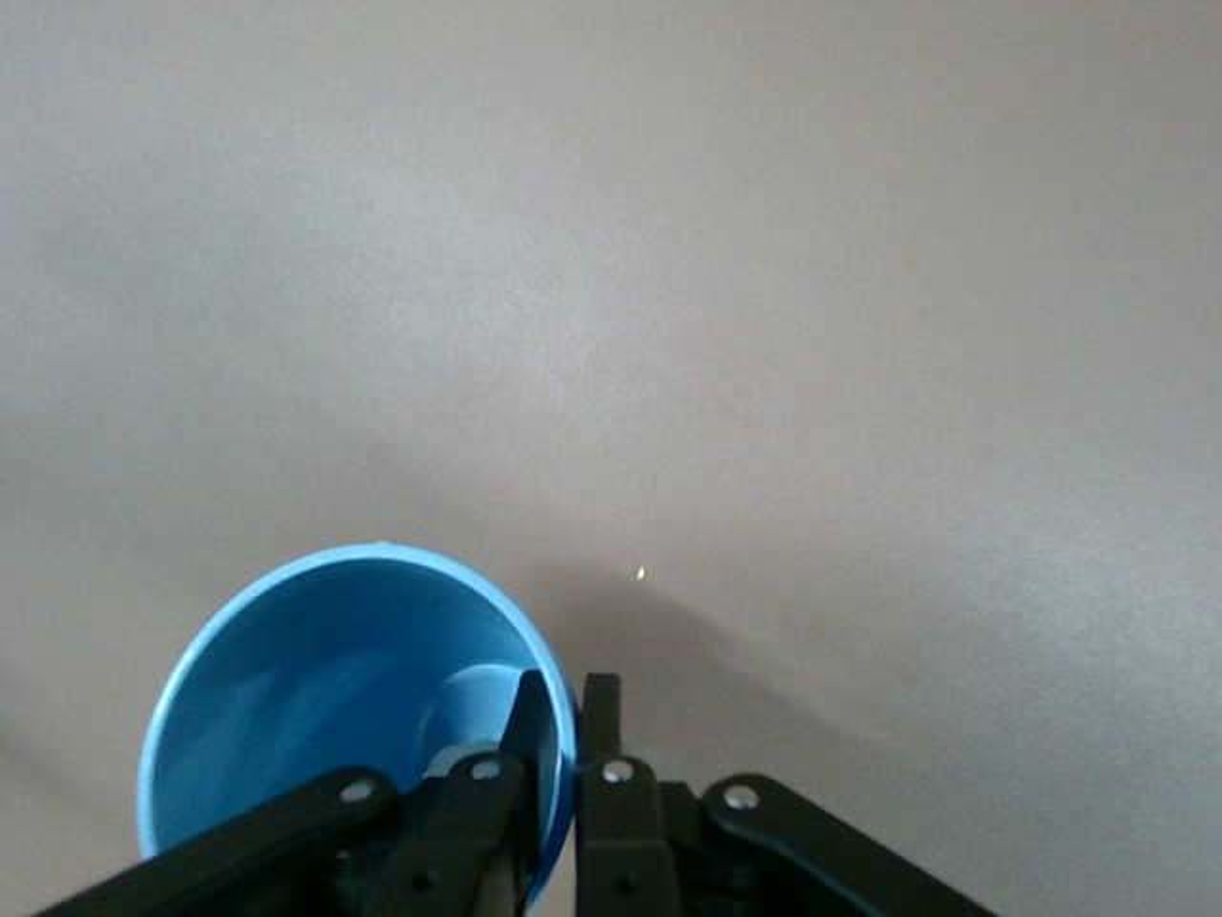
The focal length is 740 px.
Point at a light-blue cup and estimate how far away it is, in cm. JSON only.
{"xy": [325, 709], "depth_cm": 17.2}
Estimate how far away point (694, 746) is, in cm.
23.3
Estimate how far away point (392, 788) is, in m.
0.116
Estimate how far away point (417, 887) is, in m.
0.088
